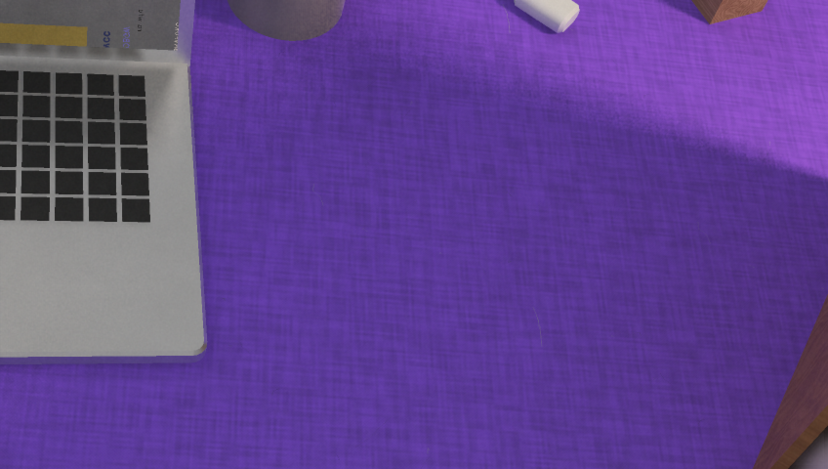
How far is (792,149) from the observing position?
3.357ft

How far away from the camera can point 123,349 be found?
808 millimetres

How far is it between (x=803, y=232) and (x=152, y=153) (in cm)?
42.8

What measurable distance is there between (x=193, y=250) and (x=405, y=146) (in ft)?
0.55

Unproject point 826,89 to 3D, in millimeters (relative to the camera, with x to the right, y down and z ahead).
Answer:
(298, -105, 1065)

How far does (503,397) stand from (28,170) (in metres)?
0.31

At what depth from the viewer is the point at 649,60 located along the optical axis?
104.4cm

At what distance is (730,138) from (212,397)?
0.42 metres

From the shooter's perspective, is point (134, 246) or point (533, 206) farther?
point (533, 206)

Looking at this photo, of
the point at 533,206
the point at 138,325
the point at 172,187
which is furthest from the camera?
the point at 533,206

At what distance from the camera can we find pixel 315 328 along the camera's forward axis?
85.6cm

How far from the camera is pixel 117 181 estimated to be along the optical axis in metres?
0.87

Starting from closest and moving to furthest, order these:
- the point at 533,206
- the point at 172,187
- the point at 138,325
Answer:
the point at 138,325
the point at 172,187
the point at 533,206

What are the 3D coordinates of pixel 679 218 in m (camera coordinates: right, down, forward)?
(0.173, -0.011, 0.964)

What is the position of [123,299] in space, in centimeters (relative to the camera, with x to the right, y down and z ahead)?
(-16.3, 3.6, 82.6)

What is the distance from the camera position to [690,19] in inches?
42.43

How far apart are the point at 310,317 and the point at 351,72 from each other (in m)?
0.20

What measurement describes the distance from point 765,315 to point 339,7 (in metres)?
0.34

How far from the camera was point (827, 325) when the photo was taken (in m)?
0.89

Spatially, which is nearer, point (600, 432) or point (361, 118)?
point (600, 432)

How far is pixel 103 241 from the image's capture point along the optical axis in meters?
0.84

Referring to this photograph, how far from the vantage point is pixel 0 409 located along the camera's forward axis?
0.79 m
